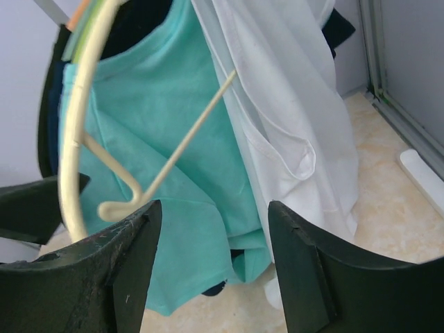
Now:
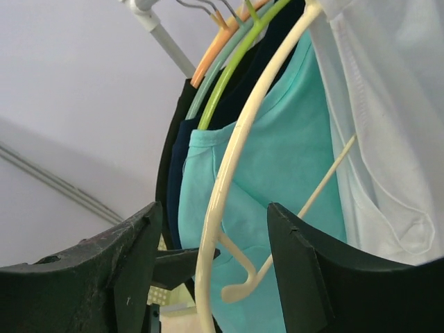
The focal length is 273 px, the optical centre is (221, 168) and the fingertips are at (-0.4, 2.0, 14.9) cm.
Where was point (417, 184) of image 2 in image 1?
[298, 116]
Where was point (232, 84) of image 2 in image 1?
[112, 27]
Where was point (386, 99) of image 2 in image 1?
[256, 30]
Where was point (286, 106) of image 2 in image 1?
[171, 49]
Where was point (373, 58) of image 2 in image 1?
out of view
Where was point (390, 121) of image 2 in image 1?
[262, 50]
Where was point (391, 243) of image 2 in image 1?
[287, 177]
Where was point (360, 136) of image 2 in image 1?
[238, 65]
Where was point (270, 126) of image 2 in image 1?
[157, 69]
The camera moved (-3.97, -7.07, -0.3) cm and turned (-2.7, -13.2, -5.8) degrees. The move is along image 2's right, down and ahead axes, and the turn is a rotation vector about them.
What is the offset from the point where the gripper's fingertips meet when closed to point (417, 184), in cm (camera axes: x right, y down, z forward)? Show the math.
Match in image 1: (298, 116)
Lens distortion: small
With the camera's turn undone = (298, 116) rotated by (2.7, 13.2, 5.8) degrees = (380, 109)
Parallax in y = 109 − 184 = -75 px
Pixels from centre = 109 − 168 = -59 px
Depth = (focal length × move down − pixels from centre × move ahead) ÷ parallax = (273 × (-7.07) − (-59) × (-0.3)) ÷ (-75) = (-1930.11 − 17.7) ÷ (-75) = -1947.81 ÷ (-75) = 26.0 cm
Right of the camera ≈ 19.0 cm
Down from the camera ≈ 1.5 cm
Offset = (right, down, depth) − fingertips = (19.0, 1.5, 26.0) − (-0.4, 2.0, 14.9) = (19.4, -0.5, 11.1) cm
Between the fingers? no
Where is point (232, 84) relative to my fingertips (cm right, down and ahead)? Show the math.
Match in image 1: (112, 27)
Lens distortion: small
With the camera's turn undone = (112, 27) rotated by (2.7, 13.2, 5.8) degrees = (193, 12)
Parallax in y = 12 − 84 = -72 px
Pixels from centre = 12 − 168 = -156 px
Depth = (focal length × move down − pixels from centre × move ahead) ÷ parallax = (273 × (-7.07) − (-156) × (-0.3)) ÷ (-72) = (-1930.11 − 46.8) ÷ (-72) = -1976.91 ÷ (-72) = 27.5 cm
Right of the camera = (x − centre x) × depth ÷ focal length = (232 − 221) × 27.5 ÷ 273 = 1.1 cm
Down from the camera = (y − centre y) × depth ÷ focal length = (84 − 168) × 27.5 ÷ 273 = -8.5 cm
Offset = (right, down, depth) − fingertips = (1.1, -8.5, 27.5) − (-0.4, 2.0, 14.9) = (1.5, -10.5, 12.6) cm
Between the fingers? no
